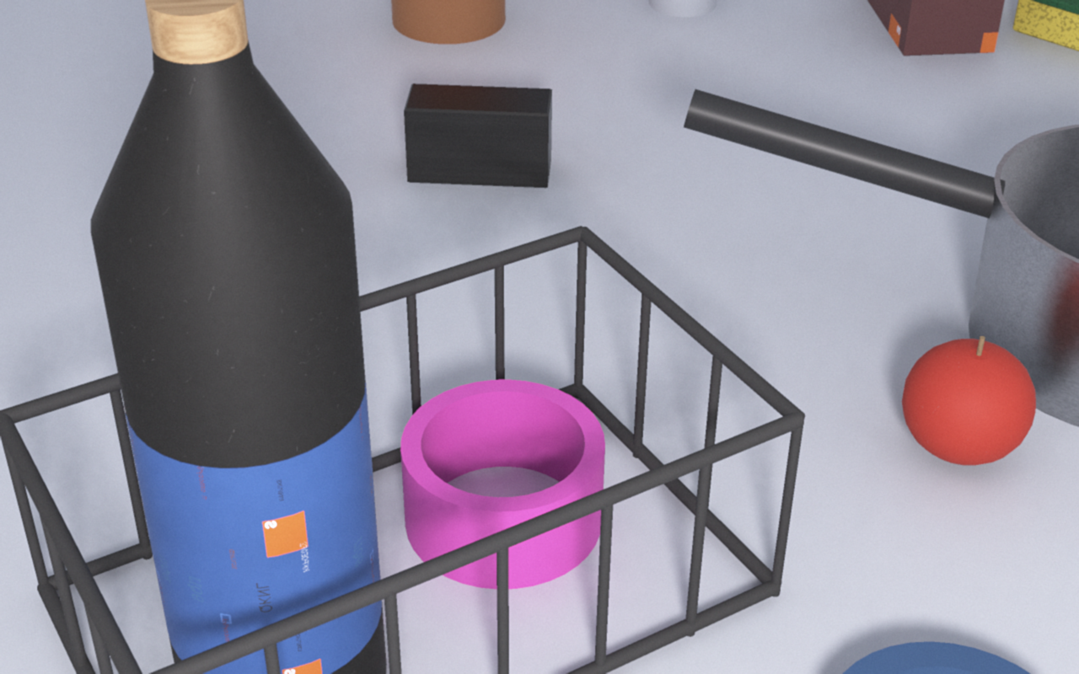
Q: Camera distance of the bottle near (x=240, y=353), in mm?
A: Roughly 509 mm.
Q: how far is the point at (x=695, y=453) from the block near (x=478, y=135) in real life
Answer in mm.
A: Just about 406 mm.
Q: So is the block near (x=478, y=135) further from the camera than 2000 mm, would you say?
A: no
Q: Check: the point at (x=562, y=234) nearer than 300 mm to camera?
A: no
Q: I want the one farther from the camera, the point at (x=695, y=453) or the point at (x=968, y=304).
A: My answer is the point at (x=968, y=304).
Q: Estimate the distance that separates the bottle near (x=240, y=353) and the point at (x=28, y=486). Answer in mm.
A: Close to 149 mm.
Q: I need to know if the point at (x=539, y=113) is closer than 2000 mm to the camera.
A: yes
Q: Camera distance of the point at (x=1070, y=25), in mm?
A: The depth is 1156 mm.
